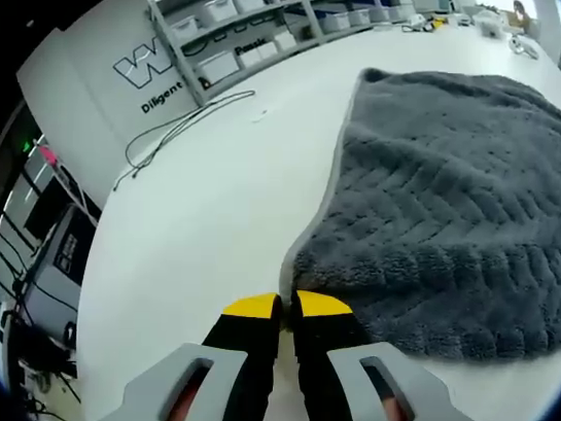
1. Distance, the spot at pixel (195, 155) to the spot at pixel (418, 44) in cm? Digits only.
73.2
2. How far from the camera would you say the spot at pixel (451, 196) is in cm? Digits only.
10.5
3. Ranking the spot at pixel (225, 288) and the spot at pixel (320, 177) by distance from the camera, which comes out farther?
spot at pixel (320, 177)
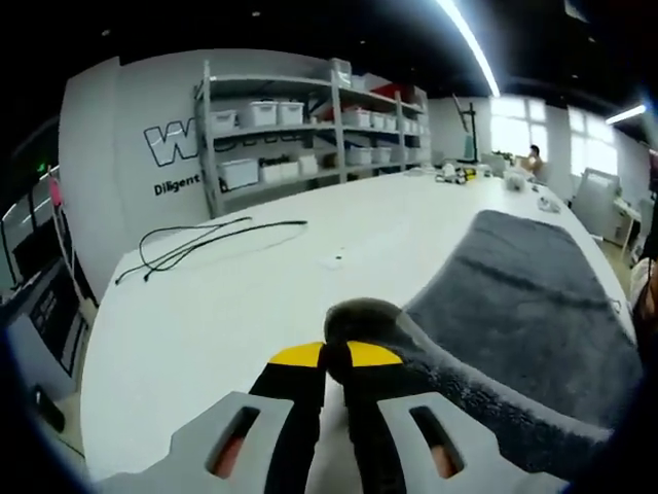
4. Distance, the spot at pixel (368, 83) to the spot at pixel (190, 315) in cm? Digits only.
462.1
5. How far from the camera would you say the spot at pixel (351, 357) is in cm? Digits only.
8.8
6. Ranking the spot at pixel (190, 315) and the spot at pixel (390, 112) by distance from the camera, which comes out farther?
spot at pixel (390, 112)
